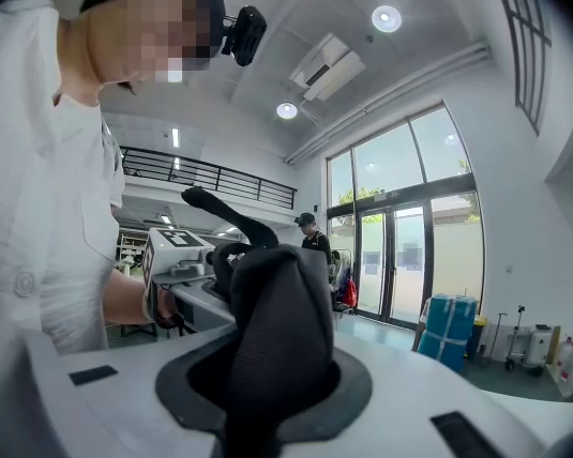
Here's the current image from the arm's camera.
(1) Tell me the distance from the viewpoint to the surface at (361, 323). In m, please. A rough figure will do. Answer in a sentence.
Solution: Along the camera's viewing axis, the surface at (361, 323) is 2.8 m out.
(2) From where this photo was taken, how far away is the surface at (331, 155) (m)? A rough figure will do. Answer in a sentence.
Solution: The surface at (331, 155) has a depth from the camera of 4.5 m.
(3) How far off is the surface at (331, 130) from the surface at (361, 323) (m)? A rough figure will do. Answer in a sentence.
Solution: In the real scene, the surface at (361, 323) and the surface at (331, 130) are separated by 4.5 m, point to point.
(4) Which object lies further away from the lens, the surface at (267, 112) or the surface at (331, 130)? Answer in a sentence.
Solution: Of the surface at (267, 112) and the surface at (331, 130), the one with the larger depth is the surface at (267, 112).
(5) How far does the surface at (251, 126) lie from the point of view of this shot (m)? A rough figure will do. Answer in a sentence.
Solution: The range from the camera to the surface at (251, 126) is 4.5 m.
